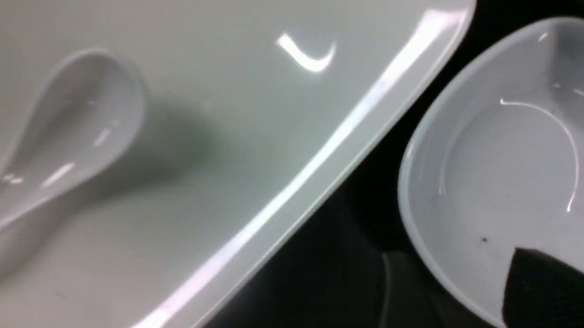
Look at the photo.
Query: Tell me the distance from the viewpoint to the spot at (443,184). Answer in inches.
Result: ~7.8 in
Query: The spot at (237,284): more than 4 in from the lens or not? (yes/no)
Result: yes
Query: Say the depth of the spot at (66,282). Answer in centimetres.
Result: ~18.4 cm
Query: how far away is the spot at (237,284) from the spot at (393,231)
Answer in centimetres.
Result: ~7.8 cm
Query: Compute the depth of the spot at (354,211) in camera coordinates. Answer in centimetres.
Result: ~20.3 cm
